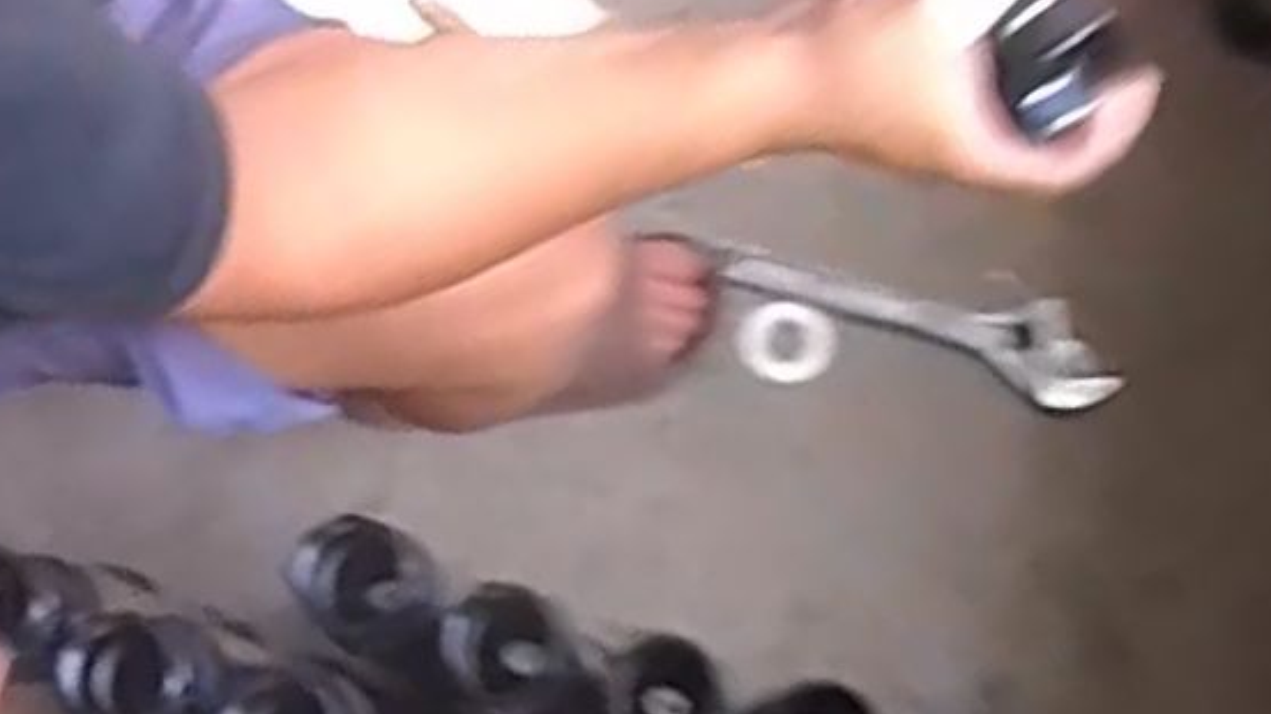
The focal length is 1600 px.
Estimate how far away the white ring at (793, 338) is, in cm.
114.1
